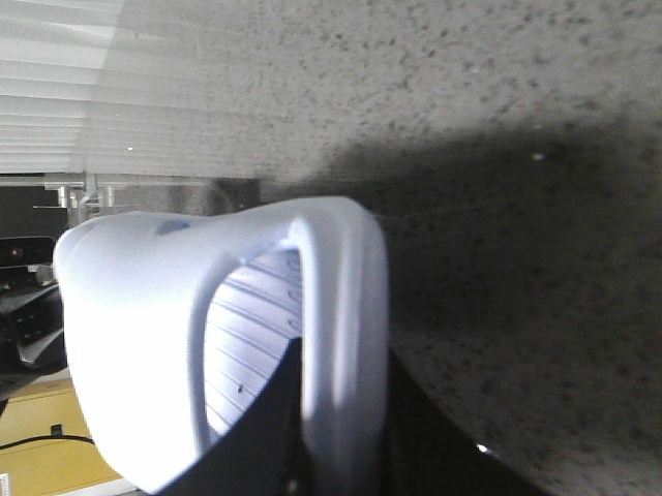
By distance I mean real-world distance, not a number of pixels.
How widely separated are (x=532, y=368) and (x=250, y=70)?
0.759 ft

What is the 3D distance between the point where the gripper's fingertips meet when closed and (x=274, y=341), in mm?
70

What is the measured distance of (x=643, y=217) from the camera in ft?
0.355

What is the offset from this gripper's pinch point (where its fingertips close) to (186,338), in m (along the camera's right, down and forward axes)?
(-0.038, -0.007, 0.010)

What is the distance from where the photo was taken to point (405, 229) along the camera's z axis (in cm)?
17.7

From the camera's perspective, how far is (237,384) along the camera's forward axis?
0.667ft

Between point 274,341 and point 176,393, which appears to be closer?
point 176,393

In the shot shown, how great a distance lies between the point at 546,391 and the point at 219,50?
0.299m

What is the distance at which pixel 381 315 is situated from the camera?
97 millimetres

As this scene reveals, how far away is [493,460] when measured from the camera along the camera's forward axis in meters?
0.067

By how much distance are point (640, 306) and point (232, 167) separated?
26.5 centimetres

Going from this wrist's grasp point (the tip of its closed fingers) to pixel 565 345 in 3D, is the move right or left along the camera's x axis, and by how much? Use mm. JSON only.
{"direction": "right", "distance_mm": 55}

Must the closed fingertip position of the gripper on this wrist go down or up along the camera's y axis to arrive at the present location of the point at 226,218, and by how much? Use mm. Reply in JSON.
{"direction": "up", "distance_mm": 37}

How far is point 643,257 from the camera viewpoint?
0.108 meters

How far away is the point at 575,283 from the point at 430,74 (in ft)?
0.261

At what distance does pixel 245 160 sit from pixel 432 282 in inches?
6.98

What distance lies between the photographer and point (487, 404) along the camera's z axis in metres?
0.148

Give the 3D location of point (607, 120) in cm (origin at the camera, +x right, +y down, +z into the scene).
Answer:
(6.2, -2.6, 11.4)

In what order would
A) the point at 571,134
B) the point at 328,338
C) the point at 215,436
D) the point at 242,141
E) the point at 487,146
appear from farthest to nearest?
the point at 242,141 > the point at 215,436 > the point at 487,146 > the point at 571,134 > the point at 328,338

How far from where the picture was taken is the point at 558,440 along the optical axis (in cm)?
12.8

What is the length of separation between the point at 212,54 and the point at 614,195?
0.308m

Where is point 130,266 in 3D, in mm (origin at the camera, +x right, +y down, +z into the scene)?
(-62, 9, 161)

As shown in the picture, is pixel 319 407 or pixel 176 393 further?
pixel 176 393

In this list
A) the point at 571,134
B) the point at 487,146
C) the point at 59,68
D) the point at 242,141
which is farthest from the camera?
the point at 59,68

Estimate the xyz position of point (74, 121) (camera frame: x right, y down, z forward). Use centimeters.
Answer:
(-52.7, -24.0, 107.1)

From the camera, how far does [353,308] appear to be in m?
0.093

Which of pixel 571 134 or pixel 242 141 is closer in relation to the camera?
pixel 571 134
